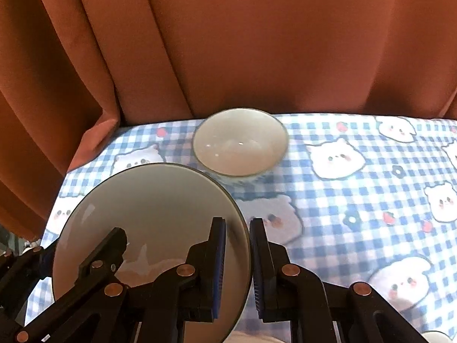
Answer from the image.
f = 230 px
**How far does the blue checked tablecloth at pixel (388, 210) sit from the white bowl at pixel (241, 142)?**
Around 248 mm.

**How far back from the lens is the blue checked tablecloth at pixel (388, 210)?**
Around 290 mm.

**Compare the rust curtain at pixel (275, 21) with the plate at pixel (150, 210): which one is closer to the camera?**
The plate.

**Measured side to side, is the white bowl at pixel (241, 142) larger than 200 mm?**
Nope.

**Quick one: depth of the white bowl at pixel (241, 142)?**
Around 343 mm.

